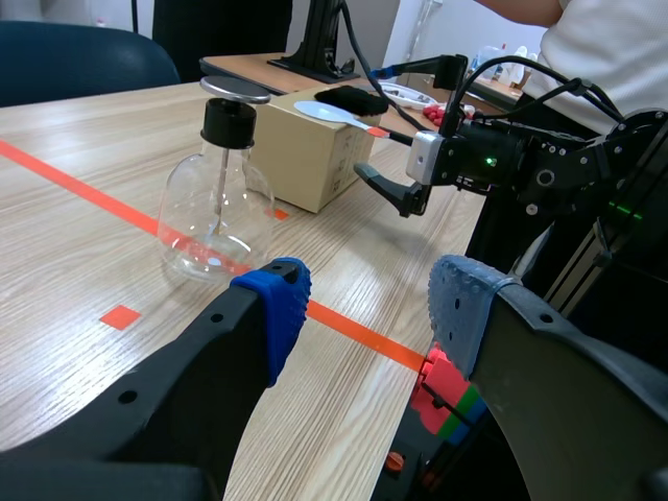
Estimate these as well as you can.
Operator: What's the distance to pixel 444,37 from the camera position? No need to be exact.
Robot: Around 291 cm
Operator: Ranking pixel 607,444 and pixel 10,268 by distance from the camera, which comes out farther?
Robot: Pixel 10,268
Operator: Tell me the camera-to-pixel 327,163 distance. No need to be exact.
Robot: Around 45 cm
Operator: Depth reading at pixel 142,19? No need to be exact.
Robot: Around 178 cm
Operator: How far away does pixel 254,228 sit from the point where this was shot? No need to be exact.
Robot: Around 33 cm
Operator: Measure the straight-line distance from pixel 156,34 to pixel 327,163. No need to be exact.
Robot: Around 111 cm
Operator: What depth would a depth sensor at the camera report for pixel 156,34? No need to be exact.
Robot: Around 122 cm
